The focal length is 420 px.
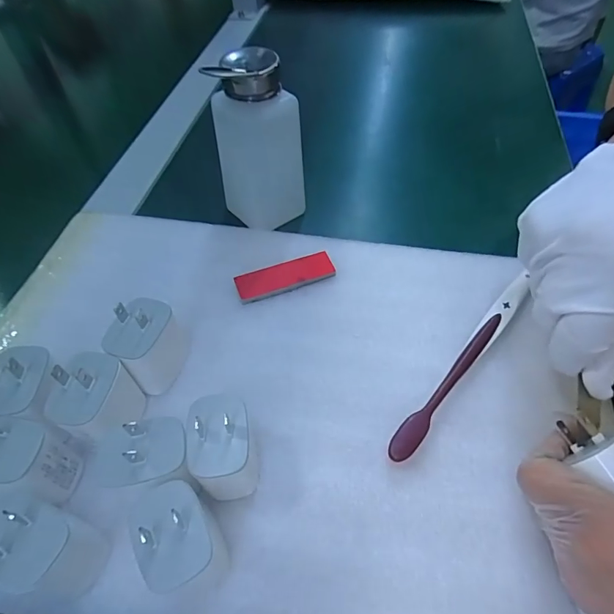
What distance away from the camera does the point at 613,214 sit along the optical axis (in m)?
0.194

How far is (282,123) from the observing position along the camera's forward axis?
30.2 cm

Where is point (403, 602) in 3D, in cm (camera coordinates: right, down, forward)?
(4.6, 14.1, 20.1)

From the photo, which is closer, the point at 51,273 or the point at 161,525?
the point at 161,525

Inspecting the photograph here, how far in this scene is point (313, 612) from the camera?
200mm

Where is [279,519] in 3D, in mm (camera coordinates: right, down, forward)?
(-15, 113, 224)

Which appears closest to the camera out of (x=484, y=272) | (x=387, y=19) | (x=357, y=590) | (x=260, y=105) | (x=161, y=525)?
(x=161, y=525)

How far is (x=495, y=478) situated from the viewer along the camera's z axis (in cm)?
23.5

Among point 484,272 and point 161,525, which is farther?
point 484,272

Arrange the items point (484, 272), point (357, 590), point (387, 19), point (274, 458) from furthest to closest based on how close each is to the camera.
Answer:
point (387, 19) > point (484, 272) > point (274, 458) > point (357, 590)

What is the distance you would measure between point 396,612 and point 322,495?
2.45 inches

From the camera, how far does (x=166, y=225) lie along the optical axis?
359mm

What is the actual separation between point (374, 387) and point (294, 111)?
0.660 ft

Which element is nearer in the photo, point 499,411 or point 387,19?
point 499,411

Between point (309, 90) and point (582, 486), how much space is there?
63.7 cm

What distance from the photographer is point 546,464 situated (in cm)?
20.1

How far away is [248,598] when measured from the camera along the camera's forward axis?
8.02 inches

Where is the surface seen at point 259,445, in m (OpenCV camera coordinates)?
(-0.028, 0.081, 0.247)

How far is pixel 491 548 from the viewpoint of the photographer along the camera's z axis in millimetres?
214

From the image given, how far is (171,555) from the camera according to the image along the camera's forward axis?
0.174 meters

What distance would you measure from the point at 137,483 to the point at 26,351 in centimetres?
10.3

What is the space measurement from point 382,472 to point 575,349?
0.119m

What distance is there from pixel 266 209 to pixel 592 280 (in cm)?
25.2
